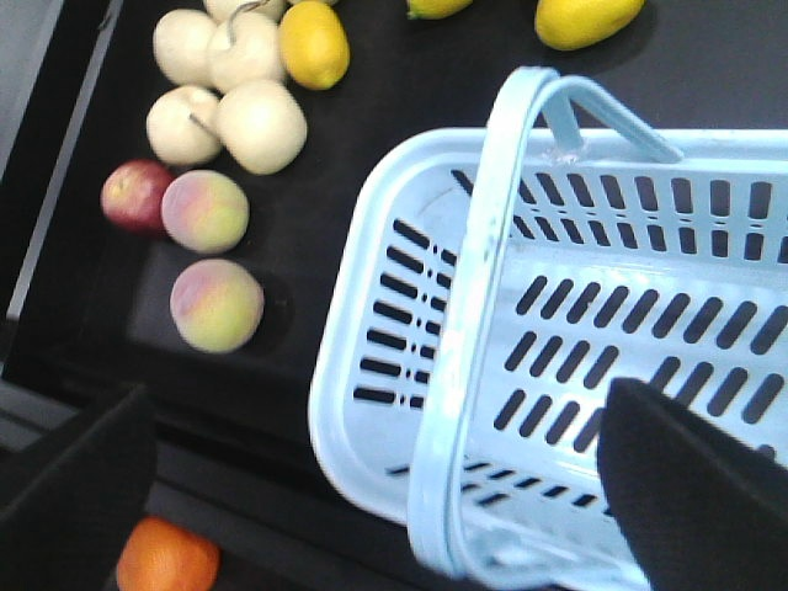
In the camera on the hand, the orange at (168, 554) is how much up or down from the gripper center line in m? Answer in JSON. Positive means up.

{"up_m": -0.296}

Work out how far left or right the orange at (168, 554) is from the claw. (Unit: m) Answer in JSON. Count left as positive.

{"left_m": 0.156}

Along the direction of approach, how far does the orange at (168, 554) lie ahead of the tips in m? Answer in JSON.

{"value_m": 0.250}

